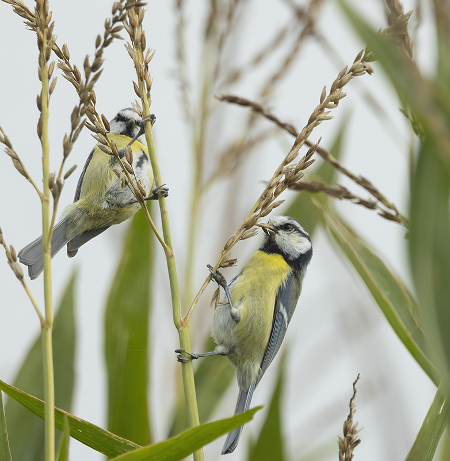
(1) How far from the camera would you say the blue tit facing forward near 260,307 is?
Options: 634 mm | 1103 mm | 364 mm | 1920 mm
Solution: 364 mm
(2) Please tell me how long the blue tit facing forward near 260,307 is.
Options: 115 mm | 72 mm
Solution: 115 mm
